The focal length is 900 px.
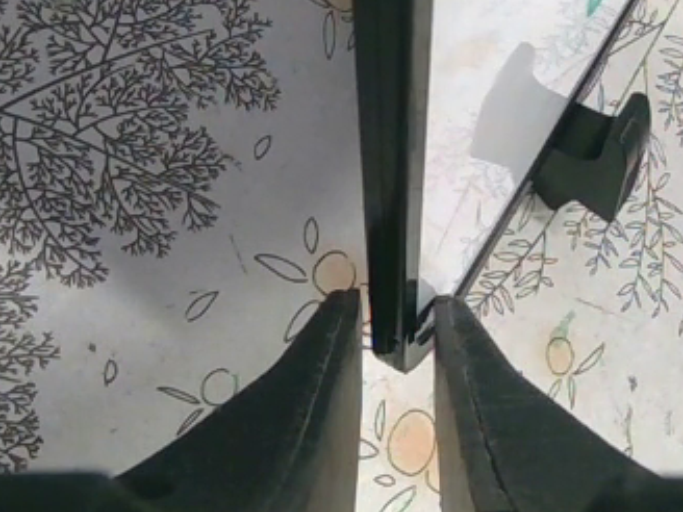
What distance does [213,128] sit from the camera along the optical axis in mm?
169

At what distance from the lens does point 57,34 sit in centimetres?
15.8

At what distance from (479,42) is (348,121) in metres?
0.089

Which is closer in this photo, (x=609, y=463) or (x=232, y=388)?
(x=609, y=463)

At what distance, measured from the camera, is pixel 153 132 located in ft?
0.536

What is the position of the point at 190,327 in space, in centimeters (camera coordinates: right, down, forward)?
(-2.6, 1.2, 16.1)

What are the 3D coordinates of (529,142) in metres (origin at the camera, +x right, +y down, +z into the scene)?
(0.033, -0.020, 0.155)

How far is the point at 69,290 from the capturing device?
15.3 cm

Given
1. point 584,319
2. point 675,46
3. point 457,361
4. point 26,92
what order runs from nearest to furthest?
point 457,361 < point 26,92 < point 584,319 < point 675,46

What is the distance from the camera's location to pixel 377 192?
9.6 cm

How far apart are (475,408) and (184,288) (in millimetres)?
81

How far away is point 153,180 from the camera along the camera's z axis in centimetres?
16.2

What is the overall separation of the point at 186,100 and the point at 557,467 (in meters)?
0.111

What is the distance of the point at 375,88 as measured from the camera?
0.263 ft

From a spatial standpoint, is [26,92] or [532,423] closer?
[532,423]

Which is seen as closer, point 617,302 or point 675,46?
point 617,302

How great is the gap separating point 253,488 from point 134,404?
8.7 centimetres

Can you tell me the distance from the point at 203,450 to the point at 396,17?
0.141 ft

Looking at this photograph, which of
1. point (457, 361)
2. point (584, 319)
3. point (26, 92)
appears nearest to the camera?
point (457, 361)

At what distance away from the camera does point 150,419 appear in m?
0.156

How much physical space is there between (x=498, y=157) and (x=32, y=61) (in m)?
0.081

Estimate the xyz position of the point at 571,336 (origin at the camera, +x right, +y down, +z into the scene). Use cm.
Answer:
(5.3, 1.8, 20.2)

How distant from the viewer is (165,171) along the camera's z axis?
0.164 m
